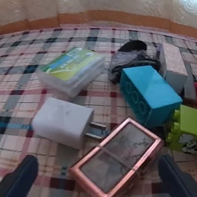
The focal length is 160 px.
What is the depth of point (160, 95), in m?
0.14
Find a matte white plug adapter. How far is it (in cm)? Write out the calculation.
Position in the image: (63, 122)
Endpoints: (62, 144), (75, 103)
Span in the image = sqrt((75 - 62)^2 + (144 - 103)^2) = 43 px
True span ≈ 3.9 cm
Distance from the camera = focal length * true span / span in the image = 160 * 3.9 / 43 = 14.5 cm
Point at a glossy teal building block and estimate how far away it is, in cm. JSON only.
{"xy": [150, 95], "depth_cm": 14.3}
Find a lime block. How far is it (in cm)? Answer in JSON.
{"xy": [192, 130], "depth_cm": 11.6}
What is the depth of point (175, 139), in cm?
12.8
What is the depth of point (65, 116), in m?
0.14
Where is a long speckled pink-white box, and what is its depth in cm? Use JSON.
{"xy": [173, 62], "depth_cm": 16.7}
